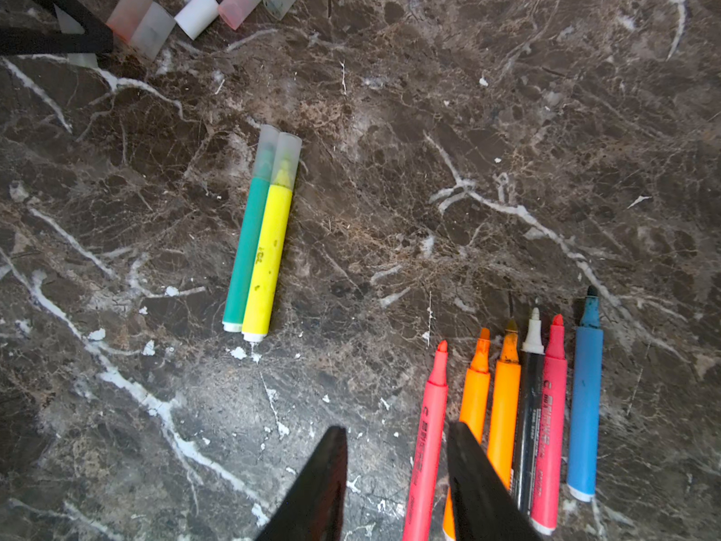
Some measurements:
Is the fingertip distance to the blue pen at (588,341) shorter than 300 mm? Answer in JSON.
Answer:
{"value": true}
In the wrist camera, up or down from the end effector centerline, how far is the green pen at (252,222) (millimeters)? Answer in JSON. Positive means down.
Answer:
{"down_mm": -23}
Give the end-effector-frame move to the yellow pen at (267,263), all three parts. Give it in millimeters. Answer in JSON. Positive means right and down and forward.
Answer:
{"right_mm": -87, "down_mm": -1, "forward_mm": 118}
How should the TCP move, along its own three axes, to reach the red pen at (426,459) (millimeters)? Answer in JSON. Use signs: + is right and down and forward.
Answer:
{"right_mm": 18, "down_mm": 95, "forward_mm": 57}
Estimate how far the green pen at (252,222) sits to the left or right of the gripper tips. Give it in millimeters. Answer in JSON. Count right as positive.
Answer:
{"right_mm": -99}
To get my fingers lined up with the orange pen at (477,382), which way and how far do I move sideways (millimeters)? Answer in JSON. Positive means right.
Answer:
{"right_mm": 50}
